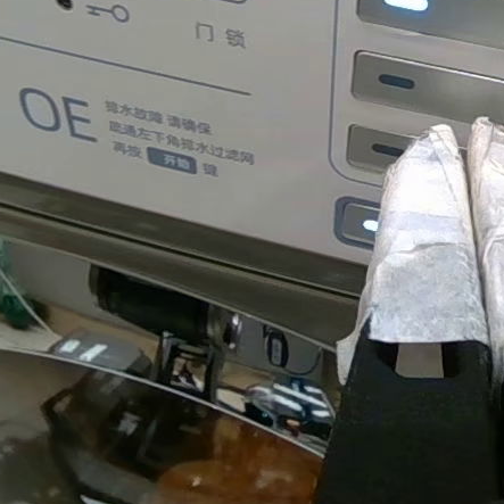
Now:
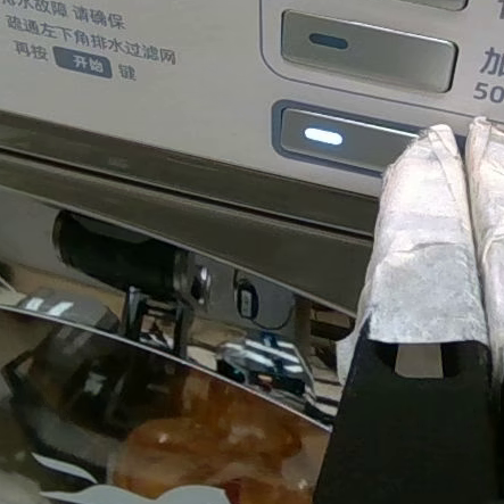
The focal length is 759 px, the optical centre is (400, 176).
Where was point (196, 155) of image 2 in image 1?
[264, 239]
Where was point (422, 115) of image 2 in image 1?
hidden
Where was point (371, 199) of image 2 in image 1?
hidden
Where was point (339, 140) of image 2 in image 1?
hidden
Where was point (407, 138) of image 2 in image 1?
hidden
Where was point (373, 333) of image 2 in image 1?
on the gripper
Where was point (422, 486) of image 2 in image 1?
on the gripper
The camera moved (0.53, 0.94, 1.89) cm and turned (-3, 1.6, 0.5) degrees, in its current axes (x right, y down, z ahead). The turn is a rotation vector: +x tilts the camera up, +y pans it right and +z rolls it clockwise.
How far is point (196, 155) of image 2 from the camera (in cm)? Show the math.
Same point in image 1: (264, 239)
Lens distortion: small
Corrected for the turn = (264, 239) rotated by (3, -1.6, -0.5) degrees = (243, 201)
Parallax in x = 243 - 196 = 47 px
Pixels from centre = 243 - 400 = -157 px
Depth = (focal length · move right - pixels from centre · move ahead) / parallax = (759 · 0.53 - (-157) · 1.89) / 47 = (402.27 - (-296.73)) / 47 = 699 / 47 = 14.9 cm
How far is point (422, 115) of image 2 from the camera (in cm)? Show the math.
Same point in image 1: hidden, so can't triangulate
Estimated depth ≈ 12.8 cm
